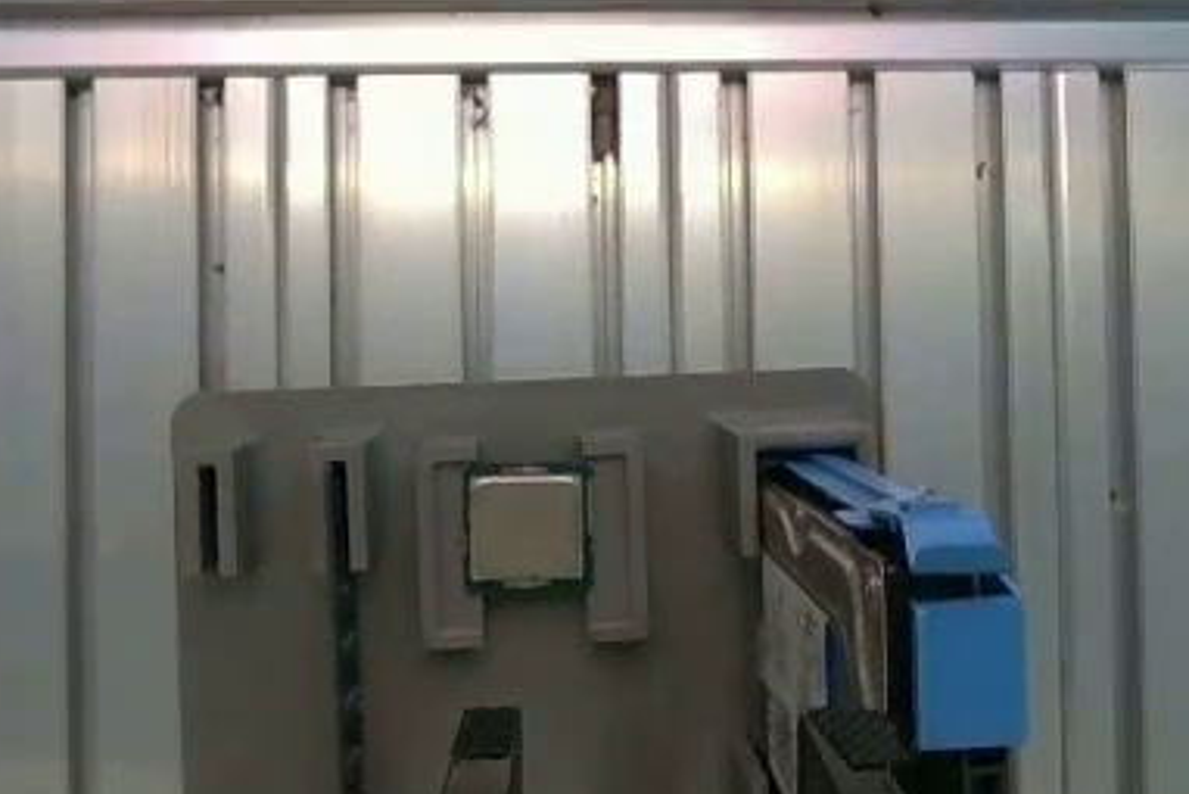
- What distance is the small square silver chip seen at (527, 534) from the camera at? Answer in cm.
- 35.2 cm
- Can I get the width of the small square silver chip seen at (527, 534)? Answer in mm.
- 33 mm
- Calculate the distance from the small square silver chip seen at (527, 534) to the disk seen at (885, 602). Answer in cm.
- 15.0 cm
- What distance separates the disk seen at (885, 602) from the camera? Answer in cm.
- 22.1 cm
